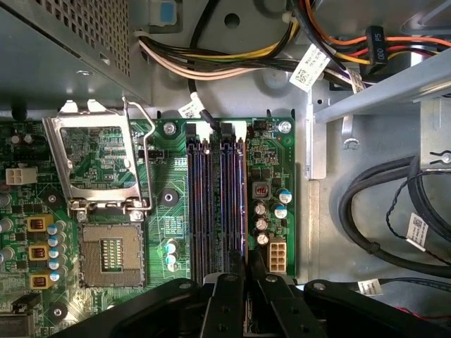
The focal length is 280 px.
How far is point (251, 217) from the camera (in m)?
0.171
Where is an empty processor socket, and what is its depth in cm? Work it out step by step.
Location: (111, 254)
Opposite edges: (80, 256), (143, 255)
Apparent span = √((143 - 80)² + (256 - 255)²) = 63 px
Real span ≈ 4.1 cm
Distance = focal length · real span / apparent span = 280 · 4.1 / 63 = 18.2 cm
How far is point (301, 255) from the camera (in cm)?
19.1
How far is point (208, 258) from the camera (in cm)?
17.2
